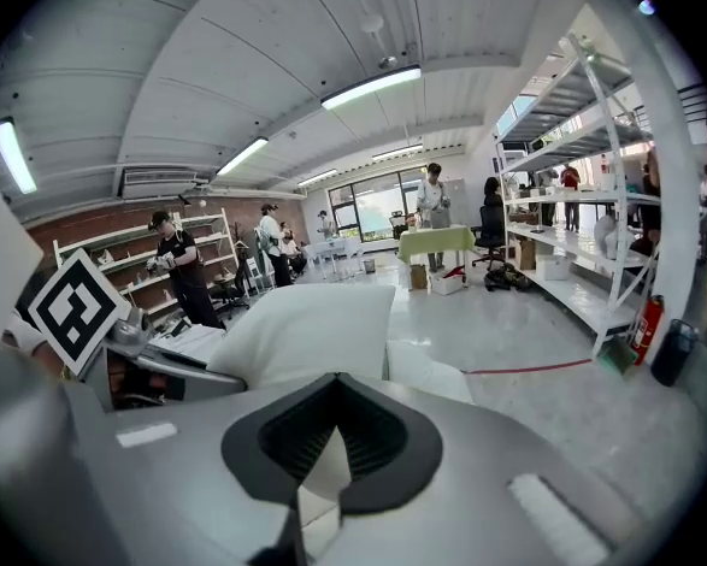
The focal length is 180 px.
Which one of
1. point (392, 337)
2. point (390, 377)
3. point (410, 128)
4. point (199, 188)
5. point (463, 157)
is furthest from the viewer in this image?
point (463, 157)

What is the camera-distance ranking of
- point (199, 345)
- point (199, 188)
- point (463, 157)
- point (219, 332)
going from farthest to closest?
1. point (463, 157)
2. point (199, 188)
3. point (219, 332)
4. point (199, 345)

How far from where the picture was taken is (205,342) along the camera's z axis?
1.071 metres

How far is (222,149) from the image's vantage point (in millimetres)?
2259

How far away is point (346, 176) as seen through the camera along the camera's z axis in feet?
17.020

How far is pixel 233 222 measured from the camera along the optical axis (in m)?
3.798

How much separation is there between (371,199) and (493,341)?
17.087 feet

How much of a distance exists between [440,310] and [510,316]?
26.52 inches

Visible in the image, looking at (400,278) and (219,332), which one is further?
(400,278)

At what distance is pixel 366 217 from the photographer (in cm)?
557.5

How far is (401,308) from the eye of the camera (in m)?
1.998

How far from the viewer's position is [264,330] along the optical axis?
162 mm

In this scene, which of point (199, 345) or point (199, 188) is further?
point (199, 188)

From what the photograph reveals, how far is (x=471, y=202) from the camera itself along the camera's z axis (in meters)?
4.586

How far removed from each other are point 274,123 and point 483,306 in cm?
371.5

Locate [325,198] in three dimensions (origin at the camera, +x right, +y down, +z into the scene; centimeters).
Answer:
(-86.0, -271.2, 544.2)

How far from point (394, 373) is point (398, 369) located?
26 millimetres

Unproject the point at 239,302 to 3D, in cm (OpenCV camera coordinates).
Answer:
(-221.6, 38.5, 313.7)

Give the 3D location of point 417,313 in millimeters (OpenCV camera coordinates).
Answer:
(662, 316, 1823)

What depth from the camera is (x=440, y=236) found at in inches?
80.31

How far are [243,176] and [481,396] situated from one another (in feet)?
17.922

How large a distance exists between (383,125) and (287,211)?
3.869 m

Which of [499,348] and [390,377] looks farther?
[499,348]
